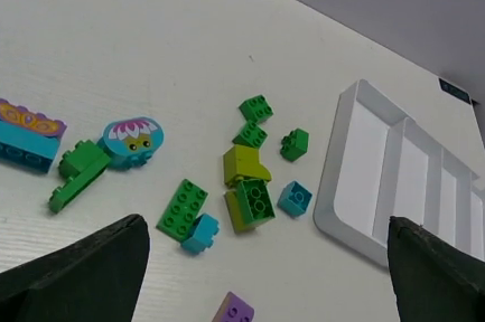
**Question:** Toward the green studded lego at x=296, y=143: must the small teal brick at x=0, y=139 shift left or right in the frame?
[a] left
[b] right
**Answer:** b

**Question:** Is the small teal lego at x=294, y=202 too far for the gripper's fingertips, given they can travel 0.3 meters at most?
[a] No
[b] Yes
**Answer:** b

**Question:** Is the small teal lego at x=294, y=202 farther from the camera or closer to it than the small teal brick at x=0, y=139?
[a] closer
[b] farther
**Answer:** b

